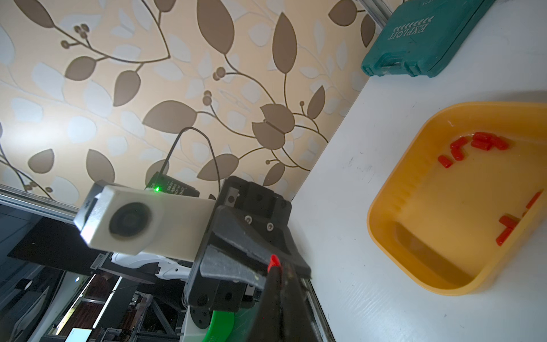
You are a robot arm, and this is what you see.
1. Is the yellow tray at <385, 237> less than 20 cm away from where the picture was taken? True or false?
false
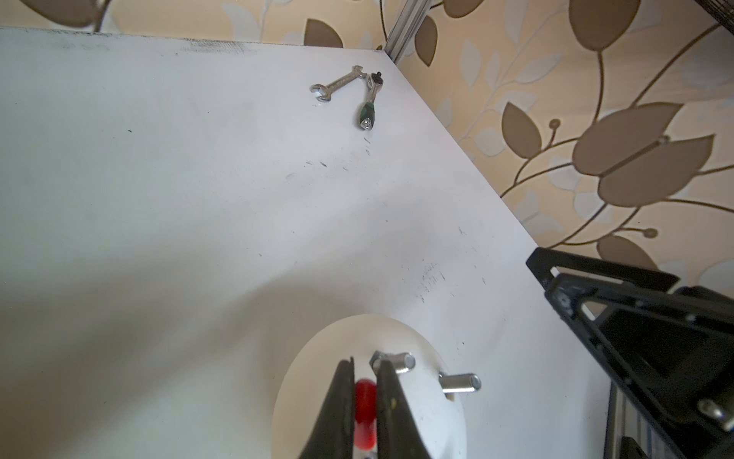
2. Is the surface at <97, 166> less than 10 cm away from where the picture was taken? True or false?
false
